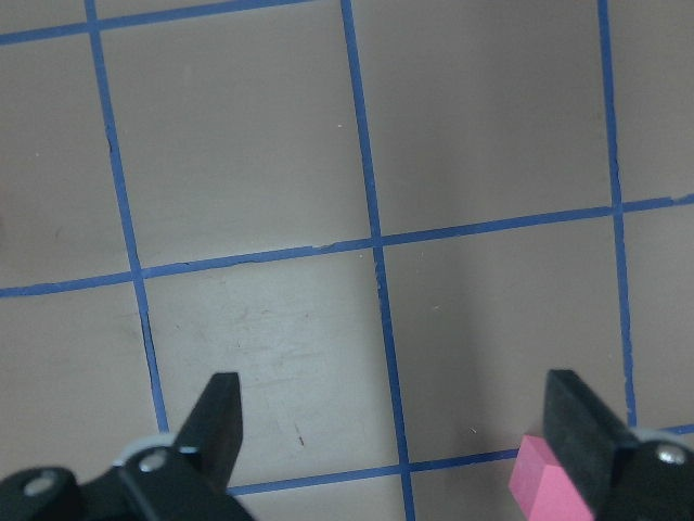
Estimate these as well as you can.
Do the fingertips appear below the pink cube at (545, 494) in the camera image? No
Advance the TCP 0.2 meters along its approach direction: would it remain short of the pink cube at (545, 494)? Yes
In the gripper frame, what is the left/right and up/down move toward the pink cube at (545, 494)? 156 millimeters to the right, then 234 millimeters down
